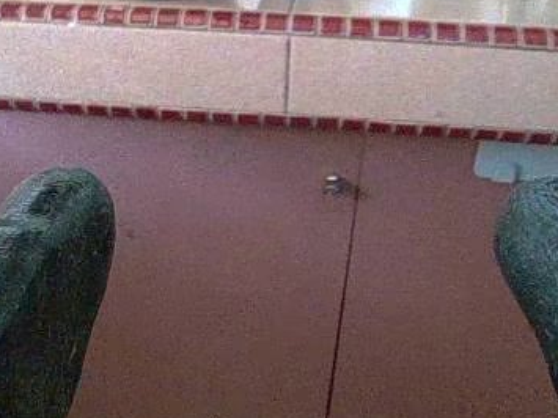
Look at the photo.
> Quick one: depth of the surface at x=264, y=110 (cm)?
About 46.6 cm.
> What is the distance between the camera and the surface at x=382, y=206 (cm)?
About 57.1 cm.
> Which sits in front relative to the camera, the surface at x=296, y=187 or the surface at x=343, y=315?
The surface at x=296, y=187.
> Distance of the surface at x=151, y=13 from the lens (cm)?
About 44.0 cm.
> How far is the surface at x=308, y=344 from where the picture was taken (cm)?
About 69.0 cm.
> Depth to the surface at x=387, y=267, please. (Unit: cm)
About 61.4 cm.
